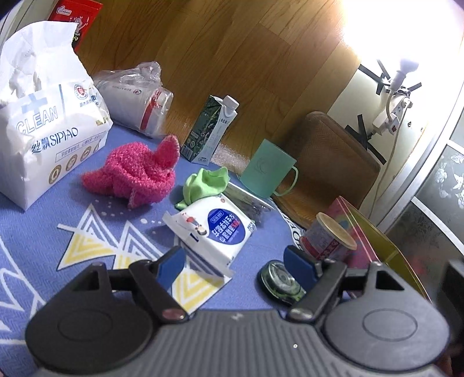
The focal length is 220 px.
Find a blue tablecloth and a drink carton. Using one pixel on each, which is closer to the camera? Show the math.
Blue tablecloth: pixel (58, 226), depth ≈ 11.5 cm
Drink carton: pixel (211, 130), depth ≈ 35.3 cm
Comparison: 11.5 < 35.3
Closer to the camera: blue tablecloth
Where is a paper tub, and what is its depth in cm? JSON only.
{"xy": [327, 240], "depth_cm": 29.3}
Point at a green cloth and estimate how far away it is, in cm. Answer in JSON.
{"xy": [206, 182], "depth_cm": 24.9}
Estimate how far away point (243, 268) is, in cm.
20.7
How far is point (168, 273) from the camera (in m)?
0.110
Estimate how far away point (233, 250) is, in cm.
20.0
